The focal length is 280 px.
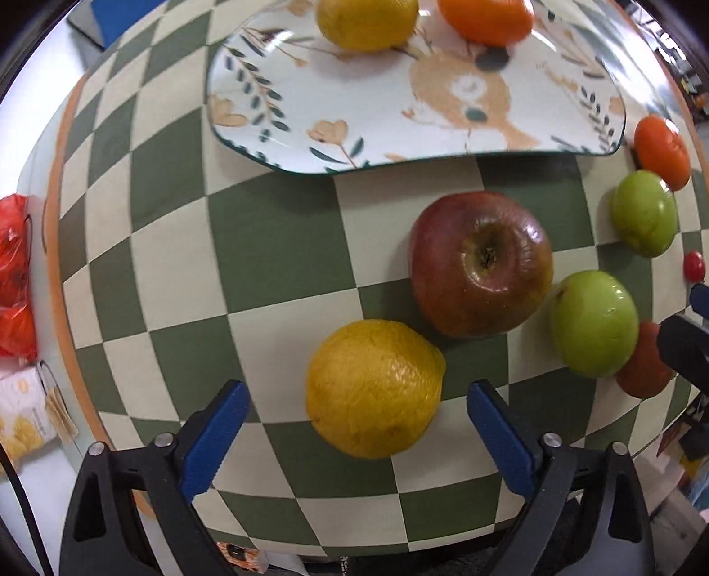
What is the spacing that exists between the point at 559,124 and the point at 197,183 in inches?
8.93

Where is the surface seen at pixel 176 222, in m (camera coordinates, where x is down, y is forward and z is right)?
(-0.044, 0.148, -0.115)

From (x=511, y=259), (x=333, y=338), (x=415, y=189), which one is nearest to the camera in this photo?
(x=511, y=259)

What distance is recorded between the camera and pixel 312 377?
3.95 inches

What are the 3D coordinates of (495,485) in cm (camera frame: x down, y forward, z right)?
(14.5, 14.5, 10.5)

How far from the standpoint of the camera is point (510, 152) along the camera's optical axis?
0.102 metres

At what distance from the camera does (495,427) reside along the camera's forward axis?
7.7 cm

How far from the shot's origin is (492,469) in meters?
0.144

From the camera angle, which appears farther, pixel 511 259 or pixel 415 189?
pixel 415 189

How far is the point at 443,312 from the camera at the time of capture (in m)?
0.092

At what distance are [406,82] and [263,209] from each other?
10.8cm

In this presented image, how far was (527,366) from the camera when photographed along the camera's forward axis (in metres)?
0.136

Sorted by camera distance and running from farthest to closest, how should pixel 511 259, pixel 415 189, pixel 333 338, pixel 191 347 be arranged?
pixel 191 347
pixel 415 189
pixel 333 338
pixel 511 259

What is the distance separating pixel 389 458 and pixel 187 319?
6.18 inches

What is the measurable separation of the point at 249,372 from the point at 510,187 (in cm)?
18.5

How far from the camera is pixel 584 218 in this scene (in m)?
0.124

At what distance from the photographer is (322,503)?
0.519 ft

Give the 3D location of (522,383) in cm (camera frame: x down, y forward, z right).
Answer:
(5.7, 13.7, 10.2)

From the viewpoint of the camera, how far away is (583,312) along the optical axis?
9.5 cm

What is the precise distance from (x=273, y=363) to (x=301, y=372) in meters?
0.017

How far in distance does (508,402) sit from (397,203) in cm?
13.3

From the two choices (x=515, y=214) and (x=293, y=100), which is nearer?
(x=515, y=214)

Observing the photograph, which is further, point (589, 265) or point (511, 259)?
point (589, 265)
